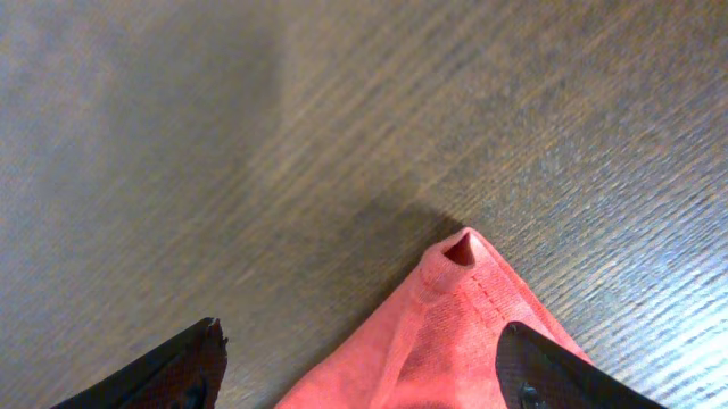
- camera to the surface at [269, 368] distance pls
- around 136 mm
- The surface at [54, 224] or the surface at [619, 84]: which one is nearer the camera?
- the surface at [619, 84]
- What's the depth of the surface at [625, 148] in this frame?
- around 106 mm
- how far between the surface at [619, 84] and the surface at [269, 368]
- around 148 mm
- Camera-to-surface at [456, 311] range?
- around 113 mm
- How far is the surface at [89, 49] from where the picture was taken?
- around 162 mm
